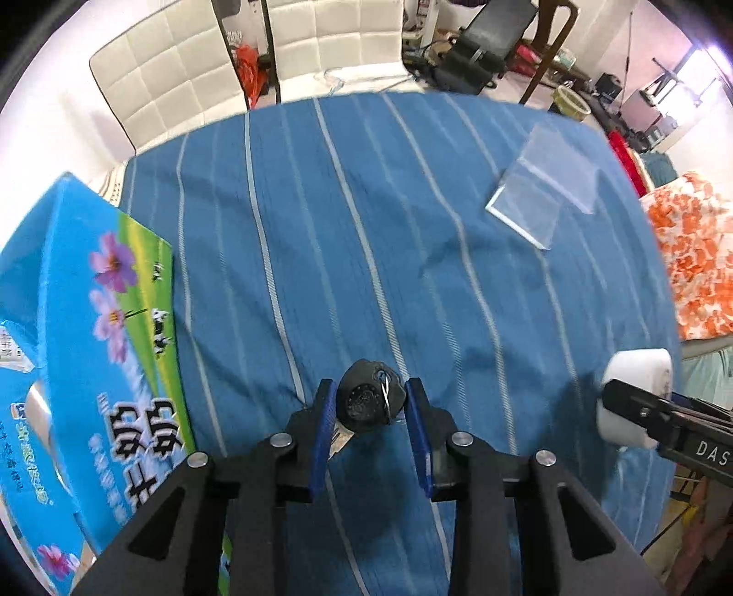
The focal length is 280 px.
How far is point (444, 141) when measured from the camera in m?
0.225

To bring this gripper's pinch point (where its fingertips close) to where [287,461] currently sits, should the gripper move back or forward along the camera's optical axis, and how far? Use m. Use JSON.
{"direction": "back", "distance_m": 0.059}

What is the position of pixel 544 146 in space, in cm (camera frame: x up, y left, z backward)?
(13.2, -14.2, -16.3)

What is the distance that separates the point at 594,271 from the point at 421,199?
0.191m

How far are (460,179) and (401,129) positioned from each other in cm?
7.5

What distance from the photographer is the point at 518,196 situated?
0.218 metres

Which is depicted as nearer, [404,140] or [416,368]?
[416,368]

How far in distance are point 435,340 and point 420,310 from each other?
0.024 metres

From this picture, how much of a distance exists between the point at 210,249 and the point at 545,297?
274mm

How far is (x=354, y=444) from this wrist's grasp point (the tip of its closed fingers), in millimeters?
70

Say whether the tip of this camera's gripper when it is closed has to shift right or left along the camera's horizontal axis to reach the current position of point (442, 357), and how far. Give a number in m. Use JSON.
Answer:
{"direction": "right", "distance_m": 0.053}

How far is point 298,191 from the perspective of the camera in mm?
205

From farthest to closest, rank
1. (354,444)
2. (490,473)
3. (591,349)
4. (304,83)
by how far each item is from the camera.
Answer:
(304,83), (591,349), (354,444), (490,473)

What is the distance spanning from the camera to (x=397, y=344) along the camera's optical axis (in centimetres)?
18.8

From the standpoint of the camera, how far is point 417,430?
8.9 cm

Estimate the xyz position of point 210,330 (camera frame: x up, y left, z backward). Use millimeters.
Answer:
(-13, 113, -181)

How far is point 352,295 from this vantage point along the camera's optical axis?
19.3 cm

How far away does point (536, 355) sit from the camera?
0.632 ft

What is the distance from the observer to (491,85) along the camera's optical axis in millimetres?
1041

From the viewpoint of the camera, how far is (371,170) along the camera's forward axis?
8.36 inches

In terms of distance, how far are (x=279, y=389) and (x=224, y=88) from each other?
91.4 cm

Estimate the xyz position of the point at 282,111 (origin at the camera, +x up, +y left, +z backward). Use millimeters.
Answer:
(201, 85, -222)

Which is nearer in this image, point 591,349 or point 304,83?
point 591,349

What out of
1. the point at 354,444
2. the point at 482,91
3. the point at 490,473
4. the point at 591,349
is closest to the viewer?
the point at 490,473

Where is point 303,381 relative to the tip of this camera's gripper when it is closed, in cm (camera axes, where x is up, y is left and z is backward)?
(-1.2, 4.2, -5.0)

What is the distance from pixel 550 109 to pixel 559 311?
6.114 feet

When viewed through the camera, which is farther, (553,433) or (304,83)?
(304,83)
